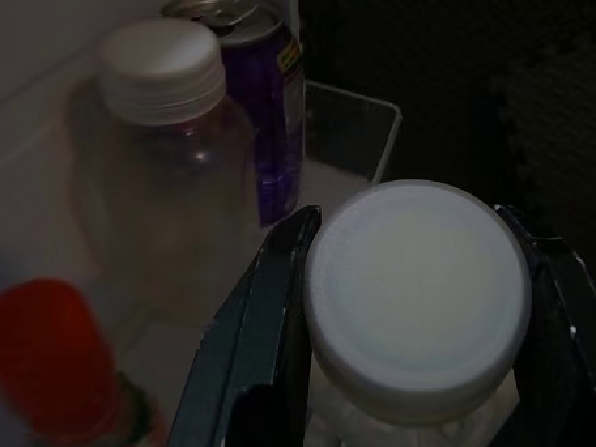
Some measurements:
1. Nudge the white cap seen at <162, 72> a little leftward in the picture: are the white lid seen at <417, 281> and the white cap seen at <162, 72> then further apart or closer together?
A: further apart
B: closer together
A: further apart
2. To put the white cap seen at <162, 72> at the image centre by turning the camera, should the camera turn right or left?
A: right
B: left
B: left
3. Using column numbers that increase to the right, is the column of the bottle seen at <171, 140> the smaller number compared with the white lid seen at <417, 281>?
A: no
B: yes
B: yes
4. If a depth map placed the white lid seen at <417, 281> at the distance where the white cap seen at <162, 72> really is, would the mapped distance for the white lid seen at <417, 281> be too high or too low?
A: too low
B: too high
B: too high
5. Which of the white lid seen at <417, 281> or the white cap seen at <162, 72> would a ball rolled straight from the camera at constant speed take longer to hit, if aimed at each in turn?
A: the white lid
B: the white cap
B: the white cap
